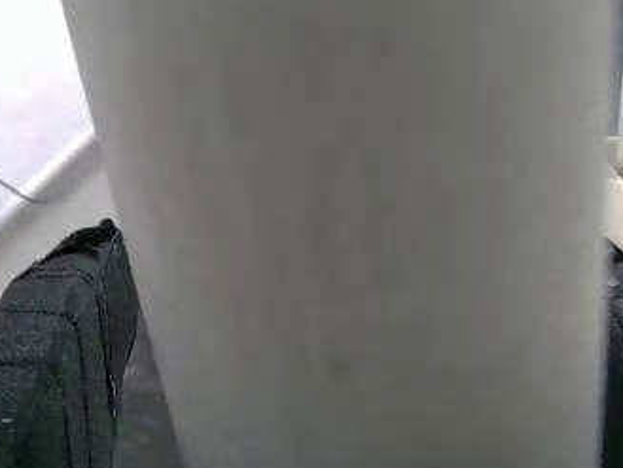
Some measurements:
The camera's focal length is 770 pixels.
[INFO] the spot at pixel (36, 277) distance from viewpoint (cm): 8.2
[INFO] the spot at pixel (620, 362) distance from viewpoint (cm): 7.4
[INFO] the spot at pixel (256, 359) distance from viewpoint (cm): 6.1
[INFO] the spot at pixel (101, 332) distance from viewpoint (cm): 8.2
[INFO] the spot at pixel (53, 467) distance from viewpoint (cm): 6.9
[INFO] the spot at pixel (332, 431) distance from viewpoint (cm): 6.2
